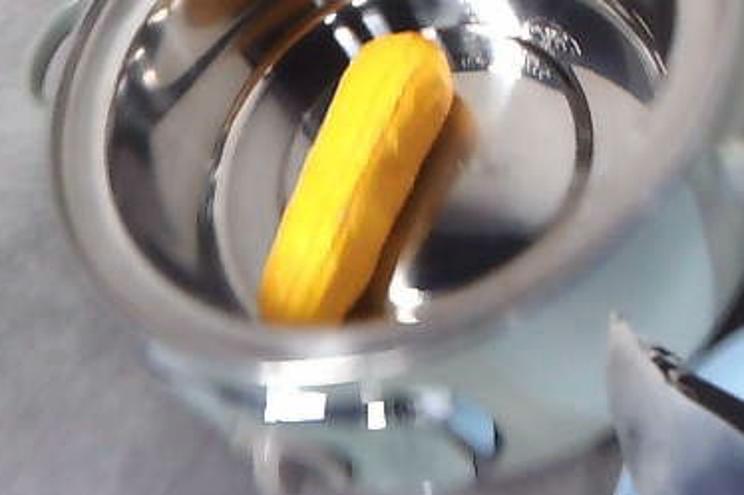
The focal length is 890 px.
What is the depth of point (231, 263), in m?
0.363
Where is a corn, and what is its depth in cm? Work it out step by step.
Pixel: (392, 100)
Edge pixels: (307, 160), (402, 204)
Size in the image = sqrt((402 - 307)^2 + (204 - 160)^2) = 105 px
Physical size: about 4.1 cm
Depth = focal length * physical size / size in the image = 890 * 4.1 / 105 = 34.8 cm
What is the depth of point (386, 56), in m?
0.341
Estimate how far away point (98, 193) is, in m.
0.324
